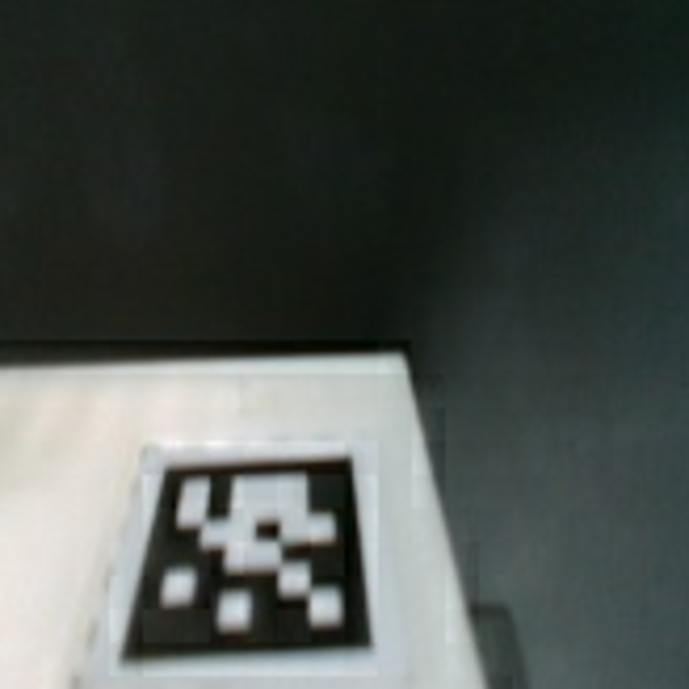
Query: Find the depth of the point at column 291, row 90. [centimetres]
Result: 9.4 cm
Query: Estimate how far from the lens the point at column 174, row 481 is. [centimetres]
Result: 7.0 cm
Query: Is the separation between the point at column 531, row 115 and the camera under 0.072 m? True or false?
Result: false
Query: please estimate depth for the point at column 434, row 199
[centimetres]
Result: 9.9 cm
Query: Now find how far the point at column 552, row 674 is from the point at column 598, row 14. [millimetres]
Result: 61 mm
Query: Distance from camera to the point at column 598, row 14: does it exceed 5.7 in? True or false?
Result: false
